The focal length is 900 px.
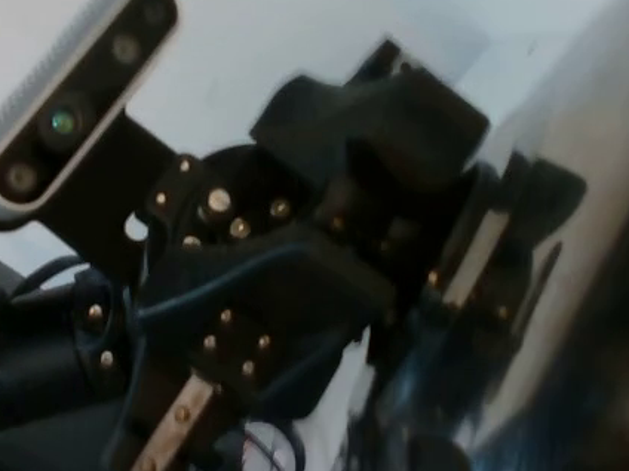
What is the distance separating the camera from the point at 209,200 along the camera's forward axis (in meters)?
0.241

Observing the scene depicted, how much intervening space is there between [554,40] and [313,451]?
23.22 inches

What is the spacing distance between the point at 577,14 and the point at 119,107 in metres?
0.905

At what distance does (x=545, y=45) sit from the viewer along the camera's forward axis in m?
1.134

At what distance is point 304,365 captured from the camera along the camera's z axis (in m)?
0.208

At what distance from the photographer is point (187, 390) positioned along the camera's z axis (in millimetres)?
223

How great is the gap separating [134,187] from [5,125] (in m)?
0.040

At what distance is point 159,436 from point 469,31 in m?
1.150

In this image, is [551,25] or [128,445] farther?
[551,25]

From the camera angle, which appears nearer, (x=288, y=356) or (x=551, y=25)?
(x=288, y=356)

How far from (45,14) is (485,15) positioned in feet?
1.853

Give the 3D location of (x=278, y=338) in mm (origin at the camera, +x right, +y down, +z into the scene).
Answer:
(-8, 24, 206)

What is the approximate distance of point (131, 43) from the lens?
264mm

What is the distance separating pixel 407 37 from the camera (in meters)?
1.325

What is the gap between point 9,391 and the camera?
0.384m

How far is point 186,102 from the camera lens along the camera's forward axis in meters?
1.176

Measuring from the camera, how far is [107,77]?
262 mm

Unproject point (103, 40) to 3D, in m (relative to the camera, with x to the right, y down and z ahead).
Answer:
(-0.061, -0.056, 0.261)

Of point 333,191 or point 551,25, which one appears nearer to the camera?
point 333,191

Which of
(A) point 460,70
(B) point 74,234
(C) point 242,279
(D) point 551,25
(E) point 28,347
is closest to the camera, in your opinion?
(C) point 242,279

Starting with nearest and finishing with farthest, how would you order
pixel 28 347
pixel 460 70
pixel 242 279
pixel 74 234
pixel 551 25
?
pixel 242 279, pixel 74 234, pixel 28 347, pixel 551 25, pixel 460 70

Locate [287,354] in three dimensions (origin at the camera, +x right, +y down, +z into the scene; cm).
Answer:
(-0.6, 2.8, 20.7)

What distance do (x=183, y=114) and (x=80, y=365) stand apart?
0.836 metres
